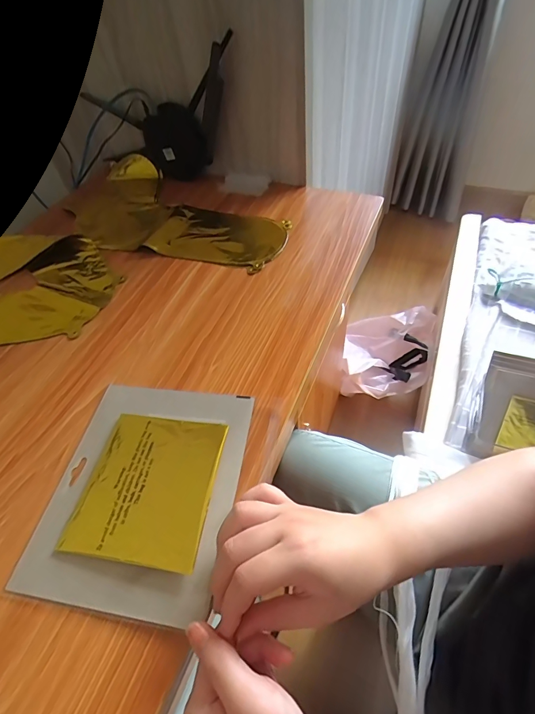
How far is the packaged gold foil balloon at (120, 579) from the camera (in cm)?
32.4
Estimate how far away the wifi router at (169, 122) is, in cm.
61.5
